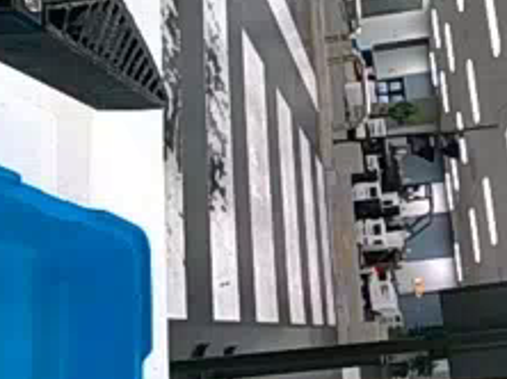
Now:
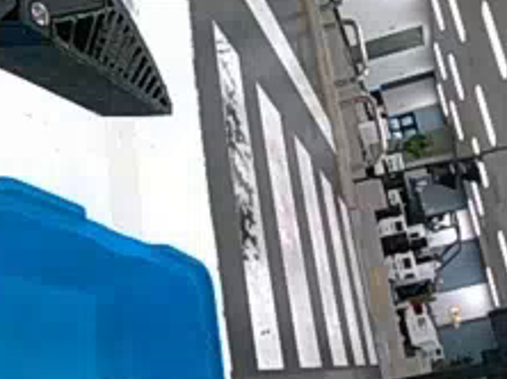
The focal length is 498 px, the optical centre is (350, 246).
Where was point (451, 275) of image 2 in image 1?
[419, 245]
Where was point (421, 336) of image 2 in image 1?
[382, 302]
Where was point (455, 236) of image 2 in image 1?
[428, 208]
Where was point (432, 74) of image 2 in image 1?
[427, 41]
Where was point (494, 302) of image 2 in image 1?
[458, 277]
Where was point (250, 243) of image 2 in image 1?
[218, 194]
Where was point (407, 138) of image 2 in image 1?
[393, 103]
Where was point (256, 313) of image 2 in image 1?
[217, 265]
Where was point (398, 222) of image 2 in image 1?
[373, 188]
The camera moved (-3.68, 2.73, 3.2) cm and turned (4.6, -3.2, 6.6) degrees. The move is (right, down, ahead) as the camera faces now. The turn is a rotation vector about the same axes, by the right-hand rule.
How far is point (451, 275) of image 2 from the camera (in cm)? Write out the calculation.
Match in image 1: (419, 245)
Lens distortion: small
Without the rotation = (419, 245) rotated by (-4.6, 3.2, -6.6) degrees = (449, 276)
Parallax in x = 449 − 451 = -2 px, too small to triangulate
Depth ≈ 1117.0 cm
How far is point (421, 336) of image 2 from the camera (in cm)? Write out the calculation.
Match in image 1: (382, 302)
Lens distortion: small
Without the rotation = (382, 302) rotated by (-4.6, 3.2, -6.6) degrees = (419, 338)
Parallax in x = 419 − 421 = -2 px, too small to triangulate
Depth ≈ 944.5 cm
